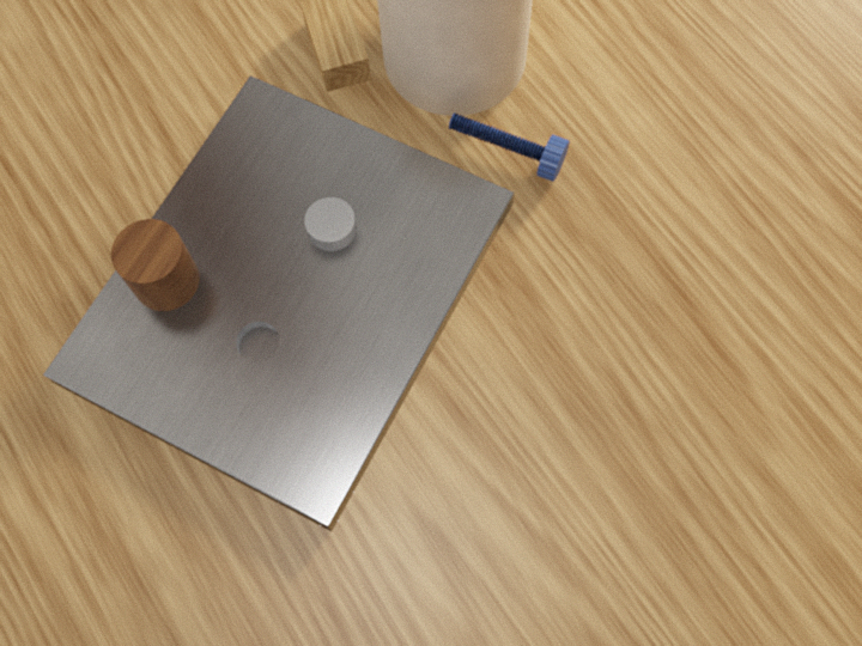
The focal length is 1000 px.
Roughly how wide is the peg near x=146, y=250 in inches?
1
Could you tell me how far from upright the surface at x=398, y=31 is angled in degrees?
0
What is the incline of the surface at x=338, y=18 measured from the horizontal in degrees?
0
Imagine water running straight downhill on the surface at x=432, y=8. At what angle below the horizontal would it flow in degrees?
90
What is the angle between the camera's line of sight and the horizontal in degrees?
69
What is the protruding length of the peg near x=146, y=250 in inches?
1
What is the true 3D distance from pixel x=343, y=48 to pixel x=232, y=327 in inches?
6
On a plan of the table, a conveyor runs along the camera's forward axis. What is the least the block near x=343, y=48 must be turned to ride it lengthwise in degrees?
14
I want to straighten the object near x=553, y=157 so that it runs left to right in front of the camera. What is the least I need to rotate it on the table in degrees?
24
